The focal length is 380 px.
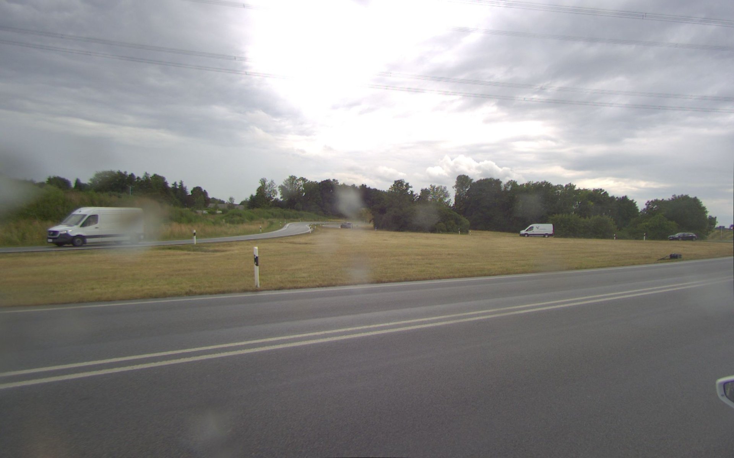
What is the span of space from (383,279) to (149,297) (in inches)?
240

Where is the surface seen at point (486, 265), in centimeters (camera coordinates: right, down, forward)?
(525, 144, 1698)

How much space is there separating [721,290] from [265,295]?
12009 mm

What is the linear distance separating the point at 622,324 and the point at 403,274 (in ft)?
24.1

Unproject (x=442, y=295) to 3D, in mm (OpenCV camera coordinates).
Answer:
(1712, 1441, 8868)

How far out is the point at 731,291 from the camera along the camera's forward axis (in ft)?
33.2

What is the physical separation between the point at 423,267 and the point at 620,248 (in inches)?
943

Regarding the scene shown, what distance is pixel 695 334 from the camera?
5768 millimetres

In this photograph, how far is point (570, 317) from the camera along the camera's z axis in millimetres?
6824

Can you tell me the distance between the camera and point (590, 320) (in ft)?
21.3

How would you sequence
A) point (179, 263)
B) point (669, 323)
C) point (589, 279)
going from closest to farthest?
point (669, 323) < point (589, 279) < point (179, 263)

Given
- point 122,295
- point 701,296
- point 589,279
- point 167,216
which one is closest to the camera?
point 122,295

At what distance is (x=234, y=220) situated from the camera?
69858 millimetres

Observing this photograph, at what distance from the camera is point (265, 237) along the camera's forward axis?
120ft

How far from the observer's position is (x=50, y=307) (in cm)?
684

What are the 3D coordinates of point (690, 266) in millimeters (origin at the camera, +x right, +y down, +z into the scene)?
(14709, 1538, 17247)

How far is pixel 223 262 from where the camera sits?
50.4 ft

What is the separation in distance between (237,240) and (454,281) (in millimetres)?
24762

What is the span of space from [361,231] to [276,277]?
45.8 meters

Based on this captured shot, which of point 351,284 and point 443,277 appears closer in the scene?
point 351,284

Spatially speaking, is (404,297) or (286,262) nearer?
(404,297)

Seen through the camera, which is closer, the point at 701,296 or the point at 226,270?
the point at 701,296

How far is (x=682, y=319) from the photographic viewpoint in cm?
685
